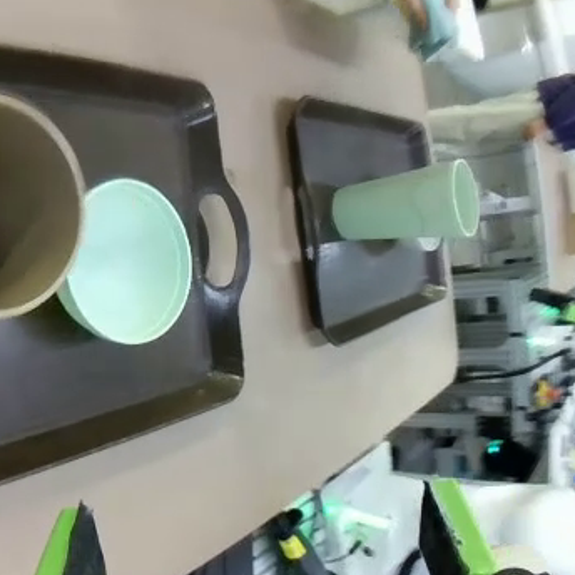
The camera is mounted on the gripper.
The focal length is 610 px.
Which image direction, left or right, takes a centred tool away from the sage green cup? left
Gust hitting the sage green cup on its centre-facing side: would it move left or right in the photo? right
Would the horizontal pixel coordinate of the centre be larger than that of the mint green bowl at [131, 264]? yes
